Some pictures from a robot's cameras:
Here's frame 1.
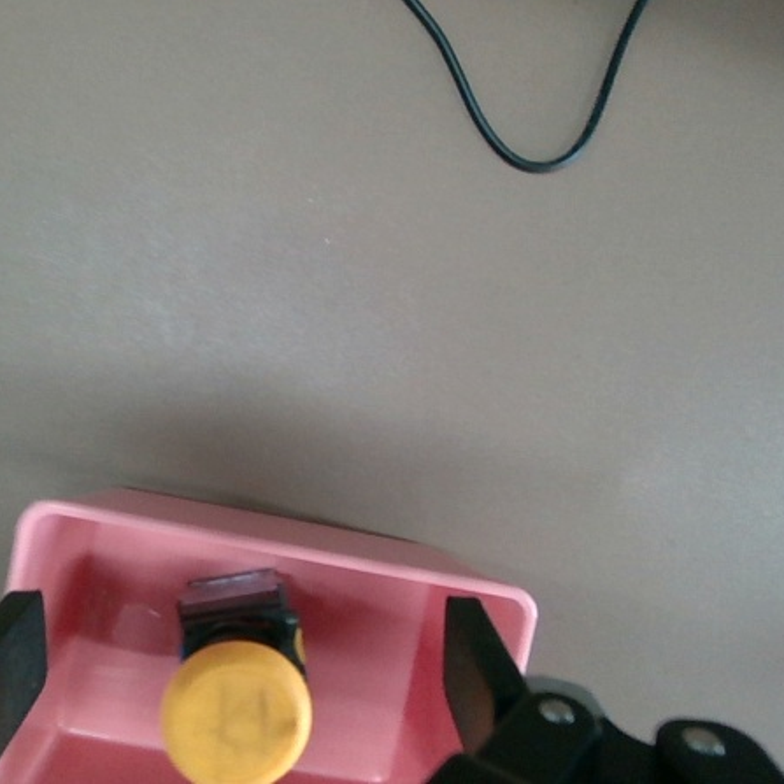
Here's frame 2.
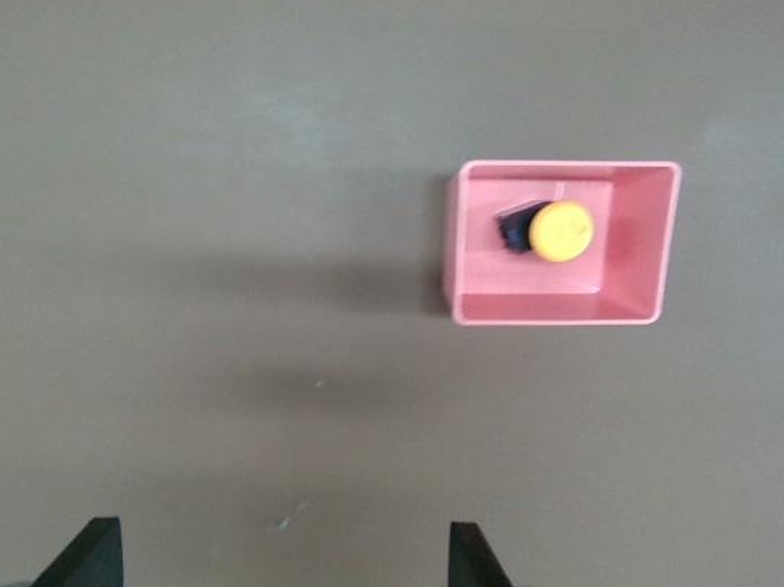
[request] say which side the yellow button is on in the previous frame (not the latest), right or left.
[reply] Left.
